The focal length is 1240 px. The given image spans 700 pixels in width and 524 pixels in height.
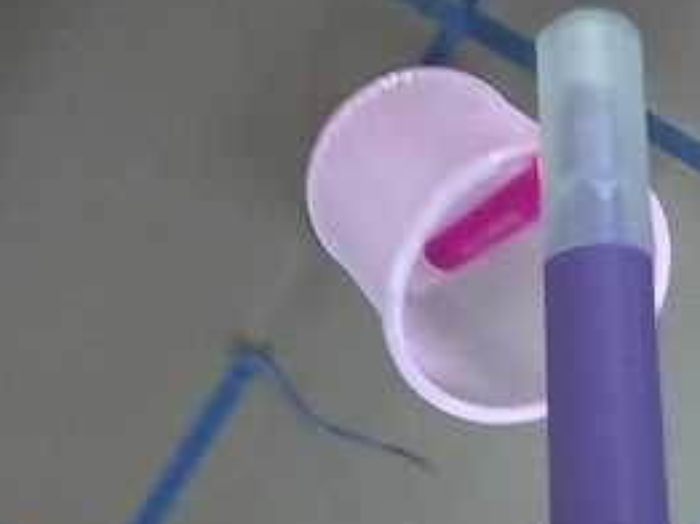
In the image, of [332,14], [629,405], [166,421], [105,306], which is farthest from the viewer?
[166,421]

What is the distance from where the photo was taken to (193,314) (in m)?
0.45

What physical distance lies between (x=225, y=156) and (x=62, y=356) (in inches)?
3.60

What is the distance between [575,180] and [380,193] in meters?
0.21

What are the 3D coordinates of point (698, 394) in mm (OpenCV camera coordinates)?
(157, 60, 548)

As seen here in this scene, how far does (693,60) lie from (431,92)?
0.11 m

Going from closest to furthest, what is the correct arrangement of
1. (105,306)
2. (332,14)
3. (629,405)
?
1. (629,405)
2. (332,14)
3. (105,306)

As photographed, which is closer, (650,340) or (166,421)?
(650,340)

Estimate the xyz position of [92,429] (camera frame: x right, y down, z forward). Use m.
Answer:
(-0.091, 0.059, 0.464)

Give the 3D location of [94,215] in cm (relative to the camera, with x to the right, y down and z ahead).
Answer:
(-8.2, -1.6, 41.8)

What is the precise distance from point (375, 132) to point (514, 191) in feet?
0.19

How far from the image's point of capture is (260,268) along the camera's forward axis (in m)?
0.45

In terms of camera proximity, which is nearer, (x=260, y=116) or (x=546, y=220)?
(x=546, y=220)

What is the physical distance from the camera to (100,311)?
0.44 metres

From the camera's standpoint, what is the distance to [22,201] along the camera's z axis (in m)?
0.41

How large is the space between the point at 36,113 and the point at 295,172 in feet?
0.28

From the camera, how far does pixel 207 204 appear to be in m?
0.43

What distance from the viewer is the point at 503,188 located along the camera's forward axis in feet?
1.23

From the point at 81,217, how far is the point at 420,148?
0.11m

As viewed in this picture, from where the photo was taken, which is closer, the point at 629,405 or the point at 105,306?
the point at 629,405

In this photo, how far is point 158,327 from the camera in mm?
448

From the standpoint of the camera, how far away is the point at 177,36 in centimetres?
39.2

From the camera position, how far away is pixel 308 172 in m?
0.42
